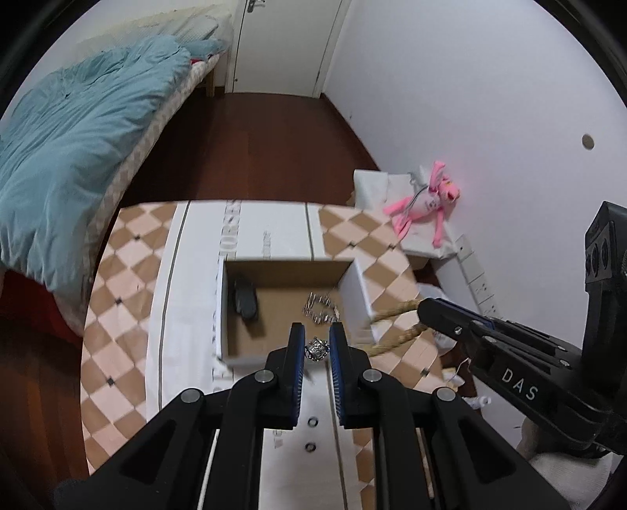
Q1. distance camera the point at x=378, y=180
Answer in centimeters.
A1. 97.1

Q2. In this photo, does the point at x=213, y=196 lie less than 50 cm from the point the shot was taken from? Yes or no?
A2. No.

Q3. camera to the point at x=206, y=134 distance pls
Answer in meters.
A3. 1.263

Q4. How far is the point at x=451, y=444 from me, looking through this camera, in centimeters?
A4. 4.1

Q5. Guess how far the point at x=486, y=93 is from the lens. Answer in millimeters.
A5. 513

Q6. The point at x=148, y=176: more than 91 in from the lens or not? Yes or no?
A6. No.

